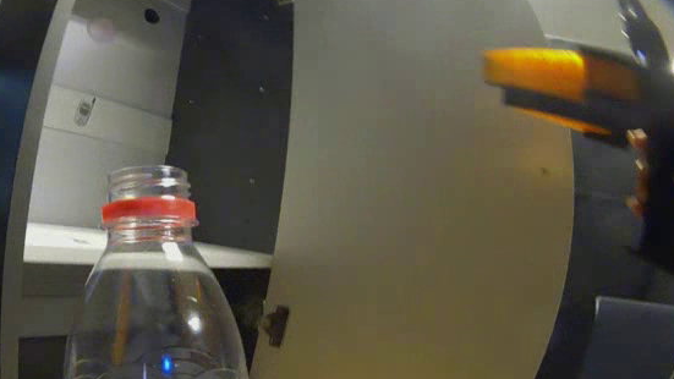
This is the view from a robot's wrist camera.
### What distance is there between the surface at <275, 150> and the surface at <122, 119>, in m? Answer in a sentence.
The distance separating the surface at <275, 150> and the surface at <122, 119> is roughly 0.269 metres.

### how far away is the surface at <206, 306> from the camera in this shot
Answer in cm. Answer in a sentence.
The camera is separated from the surface at <206, 306> by 10.2 centimetres.

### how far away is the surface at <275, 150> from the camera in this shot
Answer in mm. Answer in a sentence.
Measured from the camera, the surface at <275, 150> is 545 millimetres away.

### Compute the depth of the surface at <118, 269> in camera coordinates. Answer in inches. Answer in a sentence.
The camera is separated from the surface at <118, 269> by 3.7 inches.

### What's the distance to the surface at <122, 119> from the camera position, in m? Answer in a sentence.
The surface at <122, 119> has a depth from the camera of 0.567 metres.

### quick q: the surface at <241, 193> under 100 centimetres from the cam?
yes

